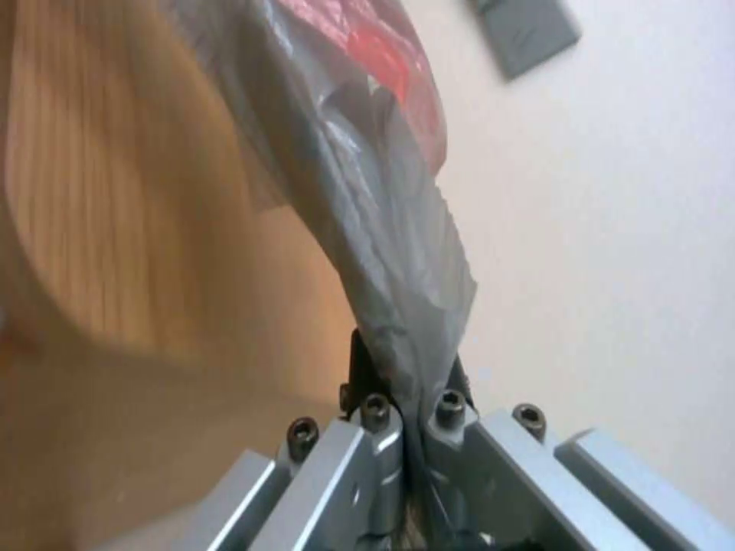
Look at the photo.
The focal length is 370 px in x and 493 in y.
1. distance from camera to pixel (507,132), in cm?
43.7 cm
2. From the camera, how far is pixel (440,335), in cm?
10.6 cm
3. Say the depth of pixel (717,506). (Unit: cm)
29.8 cm
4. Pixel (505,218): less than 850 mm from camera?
yep
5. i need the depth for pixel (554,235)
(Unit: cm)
39.1 cm
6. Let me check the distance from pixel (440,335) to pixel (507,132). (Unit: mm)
387 mm
